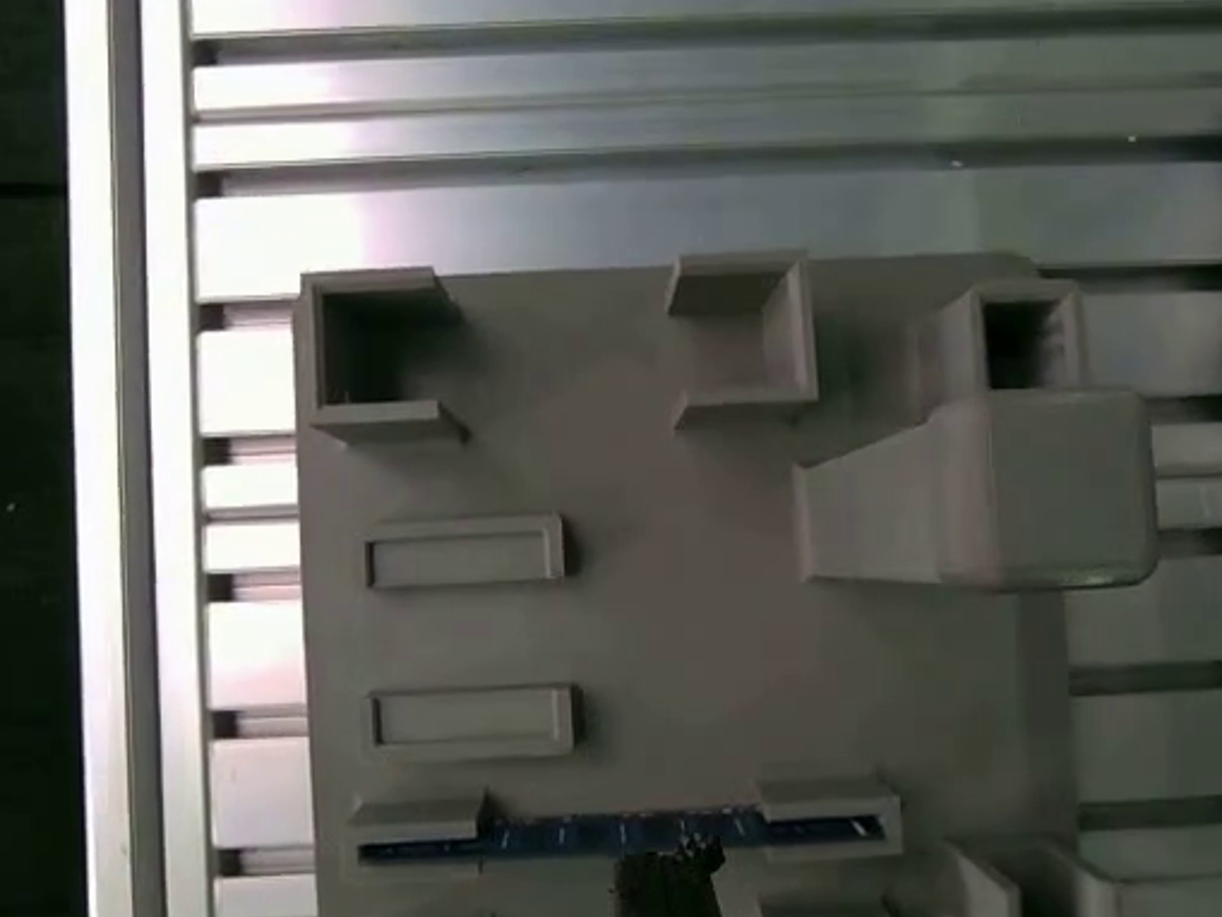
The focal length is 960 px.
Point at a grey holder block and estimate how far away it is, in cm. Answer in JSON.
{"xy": [1021, 488], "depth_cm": 13.2}
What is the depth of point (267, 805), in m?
0.272
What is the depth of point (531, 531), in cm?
25.8
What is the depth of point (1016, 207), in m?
0.280
